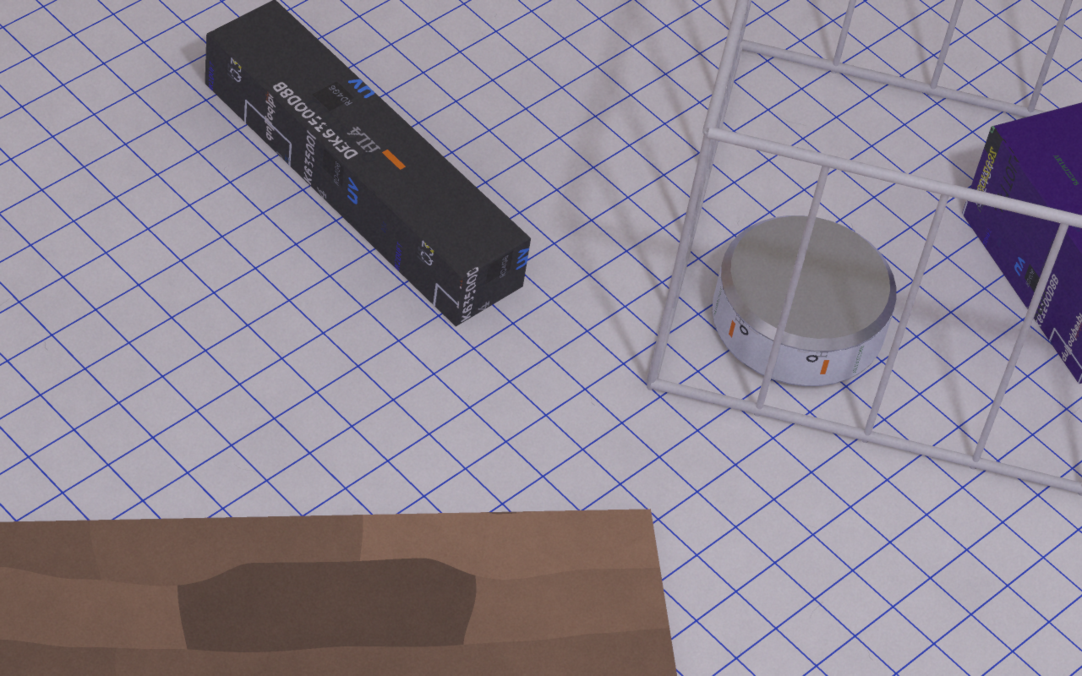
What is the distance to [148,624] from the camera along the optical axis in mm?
1255

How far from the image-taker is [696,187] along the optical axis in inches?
49.75

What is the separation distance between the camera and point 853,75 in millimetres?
1520

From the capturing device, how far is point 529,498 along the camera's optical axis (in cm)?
132.5

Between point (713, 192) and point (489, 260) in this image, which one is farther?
point (713, 192)

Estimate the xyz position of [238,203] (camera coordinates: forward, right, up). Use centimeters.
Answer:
(141.9, -14.8, 6.6)

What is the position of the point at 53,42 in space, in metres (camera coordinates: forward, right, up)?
(1.473, -0.247, 0.150)

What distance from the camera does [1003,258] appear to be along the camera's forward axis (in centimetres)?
144.1

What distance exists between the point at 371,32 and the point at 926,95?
292 millimetres

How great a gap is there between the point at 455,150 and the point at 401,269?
0.088 m

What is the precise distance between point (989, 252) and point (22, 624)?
1.702 ft

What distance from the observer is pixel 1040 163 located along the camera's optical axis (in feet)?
4.611

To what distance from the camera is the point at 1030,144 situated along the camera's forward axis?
141.3cm

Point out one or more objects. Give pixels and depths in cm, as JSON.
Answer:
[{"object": "box", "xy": [367, 162], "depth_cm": 139.5}]

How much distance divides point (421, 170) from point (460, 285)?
0.225 feet

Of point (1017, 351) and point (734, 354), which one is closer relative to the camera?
point (1017, 351)

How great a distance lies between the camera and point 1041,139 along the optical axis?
1416 millimetres

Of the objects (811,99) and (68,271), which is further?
(811,99)
